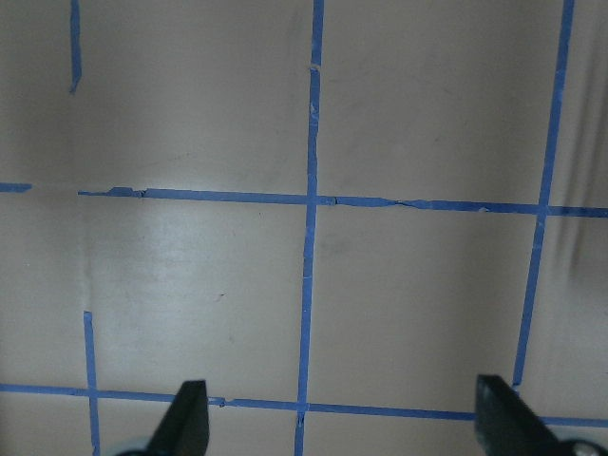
Check whether the distance from the camera to pixel (441,177) is below 30 cm. Write 1 for yes and 0 for no. Answer: 0
Check whether the distance from the camera to pixel (483,34) is below 17 cm. Write 1 for yes and 0 for no. Answer: 0
Check whether the distance from the camera to pixel (419,105) is below 90 cm. Write 1 for yes and 0 for no. Answer: 1
Check whether the distance from the camera to pixel (370,276) is below 100 cm. Write 1 for yes and 0 for no. Answer: 1
Check whether the distance from the camera to pixel (503,330) is below 30 cm. Write 1 for yes and 0 for no. Answer: 0
Check whether the distance from the camera to pixel (78,357) is below 80 cm. Write 1 for yes and 0 for no. Answer: 1
